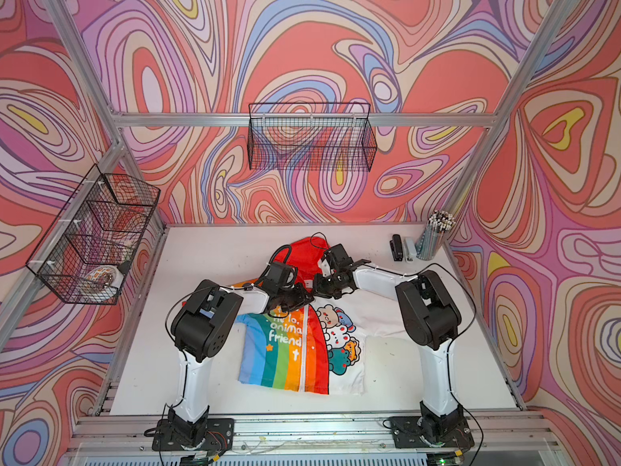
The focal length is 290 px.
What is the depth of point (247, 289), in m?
0.698
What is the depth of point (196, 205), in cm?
118.7
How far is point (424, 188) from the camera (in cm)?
113.7
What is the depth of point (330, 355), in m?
0.867
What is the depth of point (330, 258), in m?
0.860
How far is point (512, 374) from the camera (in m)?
0.887
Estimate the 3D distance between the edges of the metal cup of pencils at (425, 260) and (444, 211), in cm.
19.8
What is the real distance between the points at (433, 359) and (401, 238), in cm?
62.4
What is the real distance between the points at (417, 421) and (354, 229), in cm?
69.1
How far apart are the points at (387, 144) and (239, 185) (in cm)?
55.1
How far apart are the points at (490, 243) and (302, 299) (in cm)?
64.7
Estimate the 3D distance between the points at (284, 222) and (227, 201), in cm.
25.5
